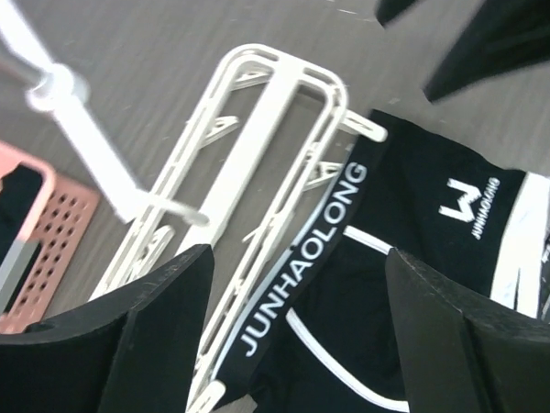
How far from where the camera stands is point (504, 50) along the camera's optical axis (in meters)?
0.181

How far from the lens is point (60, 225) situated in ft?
1.282

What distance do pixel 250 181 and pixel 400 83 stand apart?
177mm

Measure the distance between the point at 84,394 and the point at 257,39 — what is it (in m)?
0.424

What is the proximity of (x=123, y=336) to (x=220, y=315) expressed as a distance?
28.7 cm

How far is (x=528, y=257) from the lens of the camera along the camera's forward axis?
1.064ft

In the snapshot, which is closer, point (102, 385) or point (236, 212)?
point (102, 385)

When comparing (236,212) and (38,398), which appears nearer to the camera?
(38,398)

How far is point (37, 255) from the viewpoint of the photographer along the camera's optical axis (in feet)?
1.229

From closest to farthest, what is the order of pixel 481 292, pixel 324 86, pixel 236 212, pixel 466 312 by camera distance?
pixel 466 312
pixel 481 292
pixel 324 86
pixel 236 212

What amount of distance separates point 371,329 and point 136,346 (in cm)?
29.0

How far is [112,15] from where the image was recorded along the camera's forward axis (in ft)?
1.587

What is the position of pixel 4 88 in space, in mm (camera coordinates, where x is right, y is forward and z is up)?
(-324, 496, 141)

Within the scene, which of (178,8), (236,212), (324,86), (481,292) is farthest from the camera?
(178,8)

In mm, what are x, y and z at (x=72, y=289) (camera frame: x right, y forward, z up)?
(-206, 419, -85)

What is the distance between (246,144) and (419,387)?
30.4cm

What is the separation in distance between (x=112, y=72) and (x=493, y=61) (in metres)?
0.413

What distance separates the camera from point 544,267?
321mm

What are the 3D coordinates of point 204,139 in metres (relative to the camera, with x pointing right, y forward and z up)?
(-0.069, 0.404, 0.068)

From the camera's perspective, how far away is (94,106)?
0.461 meters

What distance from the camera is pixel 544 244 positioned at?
0.324 meters

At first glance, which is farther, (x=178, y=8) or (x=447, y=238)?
(x=178, y=8)

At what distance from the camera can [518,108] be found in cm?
35.3
